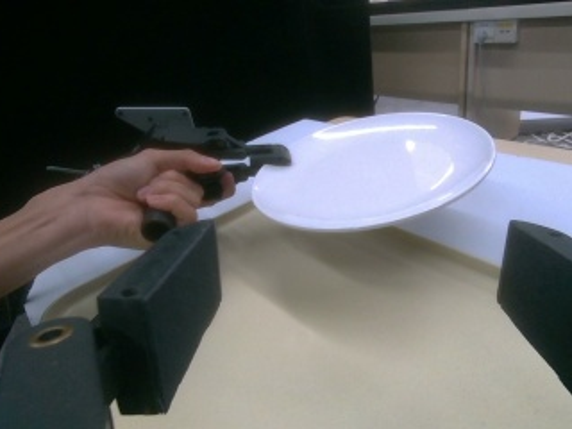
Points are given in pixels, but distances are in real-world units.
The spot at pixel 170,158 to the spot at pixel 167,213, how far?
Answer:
Close to 5.1 cm.
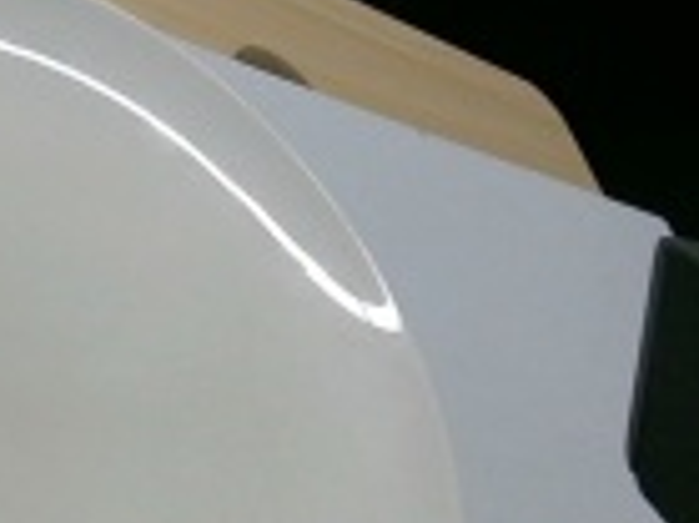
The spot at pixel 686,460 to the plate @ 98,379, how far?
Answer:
Close to 15.9 cm.
